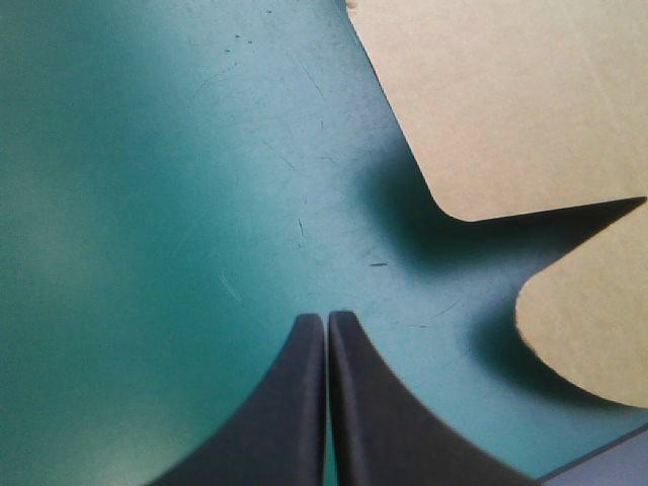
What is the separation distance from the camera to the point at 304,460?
6.3 cm

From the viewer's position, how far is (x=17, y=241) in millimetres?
293

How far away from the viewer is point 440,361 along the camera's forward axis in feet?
0.851

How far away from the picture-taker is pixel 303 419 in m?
0.074

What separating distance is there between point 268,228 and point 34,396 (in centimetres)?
15.0

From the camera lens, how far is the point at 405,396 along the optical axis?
8.0 cm

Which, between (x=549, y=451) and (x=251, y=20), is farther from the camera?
(x=251, y=20)

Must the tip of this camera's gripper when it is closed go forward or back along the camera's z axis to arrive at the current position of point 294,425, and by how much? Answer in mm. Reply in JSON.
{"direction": "back", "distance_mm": 48}

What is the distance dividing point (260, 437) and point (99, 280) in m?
0.241

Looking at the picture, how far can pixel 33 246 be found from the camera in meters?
0.292

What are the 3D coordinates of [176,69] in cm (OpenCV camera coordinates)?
(-9.4, -9.8, 33.0)

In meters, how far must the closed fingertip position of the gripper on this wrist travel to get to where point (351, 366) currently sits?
0.030

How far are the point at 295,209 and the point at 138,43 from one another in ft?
0.535

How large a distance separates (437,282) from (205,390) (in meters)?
0.136

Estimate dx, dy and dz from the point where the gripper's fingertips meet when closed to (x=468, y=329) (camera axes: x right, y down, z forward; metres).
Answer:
(0.076, 0.027, 0.144)

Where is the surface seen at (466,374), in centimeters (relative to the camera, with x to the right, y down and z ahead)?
(7.5, 8.0, 25.7)

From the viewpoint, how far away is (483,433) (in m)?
0.247

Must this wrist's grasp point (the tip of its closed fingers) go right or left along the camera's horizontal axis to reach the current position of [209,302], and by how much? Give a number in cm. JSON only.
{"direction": "left", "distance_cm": 6.2}

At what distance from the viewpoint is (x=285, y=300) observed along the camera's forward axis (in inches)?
10.78

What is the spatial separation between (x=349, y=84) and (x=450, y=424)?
205 millimetres

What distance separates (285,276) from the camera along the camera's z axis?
27.8 centimetres

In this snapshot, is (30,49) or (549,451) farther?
(30,49)

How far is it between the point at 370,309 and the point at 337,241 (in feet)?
0.138

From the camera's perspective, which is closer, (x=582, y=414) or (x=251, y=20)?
(x=582, y=414)

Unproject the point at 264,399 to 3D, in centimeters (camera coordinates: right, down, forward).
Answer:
(-0.9, 2.9, 8.0)
